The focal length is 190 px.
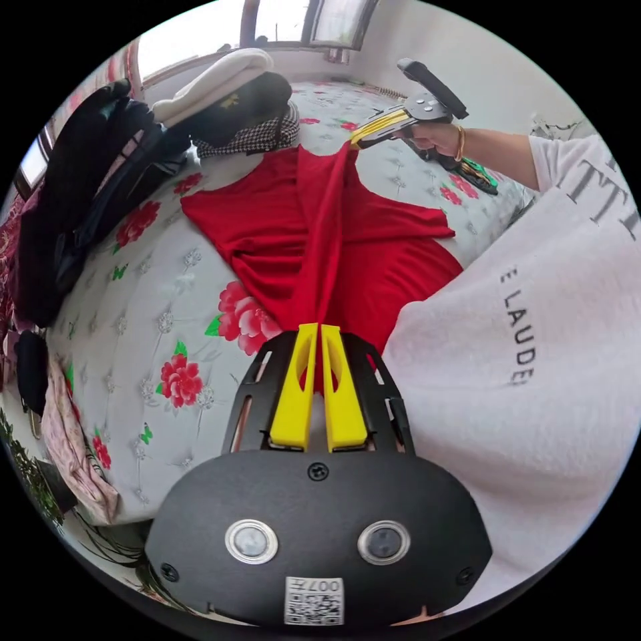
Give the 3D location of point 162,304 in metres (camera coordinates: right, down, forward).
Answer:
(-0.296, -0.040, 0.270)

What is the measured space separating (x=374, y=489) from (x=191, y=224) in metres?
0.481

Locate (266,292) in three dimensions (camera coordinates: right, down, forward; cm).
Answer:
(-8.8, -5.2, 28.5)

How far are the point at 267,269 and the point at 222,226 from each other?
13.4 centimetres

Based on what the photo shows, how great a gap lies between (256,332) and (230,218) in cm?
22.6

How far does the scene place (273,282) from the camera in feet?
0.939

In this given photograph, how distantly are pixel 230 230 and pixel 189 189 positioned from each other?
25.0 cm

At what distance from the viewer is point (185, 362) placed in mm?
257

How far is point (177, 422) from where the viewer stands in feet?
0.754

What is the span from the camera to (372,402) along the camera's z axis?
7.4 centimetres

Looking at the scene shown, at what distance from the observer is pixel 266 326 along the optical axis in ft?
0.929

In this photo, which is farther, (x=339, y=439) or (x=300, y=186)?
(x=300, y=186)

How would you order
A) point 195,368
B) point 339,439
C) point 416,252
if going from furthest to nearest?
1. point 416,252
2. point 195,368
3. point 339,439

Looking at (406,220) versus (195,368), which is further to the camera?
(406,220)

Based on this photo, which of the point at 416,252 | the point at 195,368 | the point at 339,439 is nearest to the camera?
the point at 339,439

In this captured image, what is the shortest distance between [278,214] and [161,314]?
28.7cm

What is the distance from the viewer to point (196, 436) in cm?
22.7

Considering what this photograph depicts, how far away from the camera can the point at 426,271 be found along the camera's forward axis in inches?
12.64

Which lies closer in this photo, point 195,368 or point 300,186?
point 195,368

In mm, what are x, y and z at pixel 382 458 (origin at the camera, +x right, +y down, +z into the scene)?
(19, 42, 48)

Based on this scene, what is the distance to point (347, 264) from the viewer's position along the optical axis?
1.027 feet

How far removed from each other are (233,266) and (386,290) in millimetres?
259

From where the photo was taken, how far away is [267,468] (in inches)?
1.78
